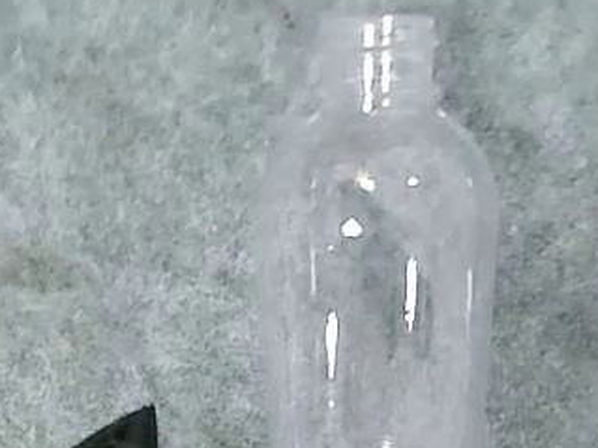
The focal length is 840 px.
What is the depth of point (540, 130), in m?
0.173
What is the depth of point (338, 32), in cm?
16.6
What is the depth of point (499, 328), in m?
0.189
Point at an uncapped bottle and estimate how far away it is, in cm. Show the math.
Position in the image: (383, 342)
Opposite edges: (263, 317), (488, 331)
Size in pixels = √((488 − 263)² + (331 − 317)²) = 225 px
Actual size ≈ 5.0 cm
Depth = focal length × actual size / size in pixels = 840 × 5.0 / 225 = 18.7 cm
